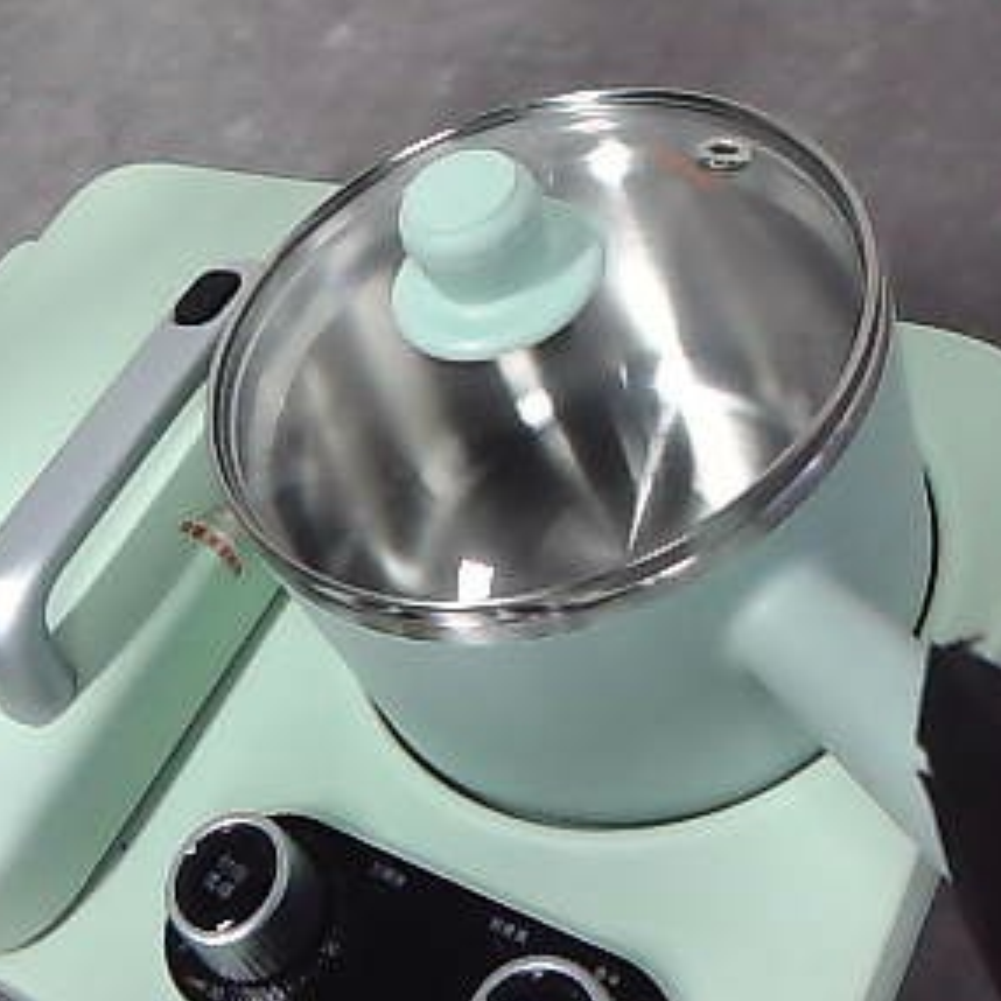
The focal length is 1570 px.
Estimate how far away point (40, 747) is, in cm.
40.3
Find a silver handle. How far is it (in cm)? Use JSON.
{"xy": [12, 649], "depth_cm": 39.7}
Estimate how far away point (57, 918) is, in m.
0.403
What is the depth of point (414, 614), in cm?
32.3
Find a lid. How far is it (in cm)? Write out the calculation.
Position in the image: (565, 351)
Endpoints: (231, 503), (862, 217)
Apparent size = sqrt((862 - 231)^2 + (503 - 217)^2) = 693 px
True size: about 15.5 cm
Depth = focal length * true size / apparent size = 1570 * 15.5 / 693 = 35.1 cm
